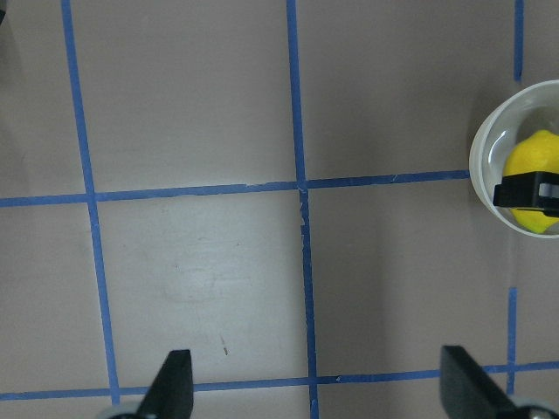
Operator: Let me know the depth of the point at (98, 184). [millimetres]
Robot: 455 millimetres.
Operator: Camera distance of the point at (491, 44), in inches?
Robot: 17.2 inches.
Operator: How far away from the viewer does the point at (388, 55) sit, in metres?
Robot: 0.437 metres.
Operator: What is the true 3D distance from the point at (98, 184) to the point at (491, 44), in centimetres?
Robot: 45.8 centimetres.
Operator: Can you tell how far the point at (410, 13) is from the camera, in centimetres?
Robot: 43.1 centimetres.
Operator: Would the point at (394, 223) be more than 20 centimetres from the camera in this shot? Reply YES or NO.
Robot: YES.
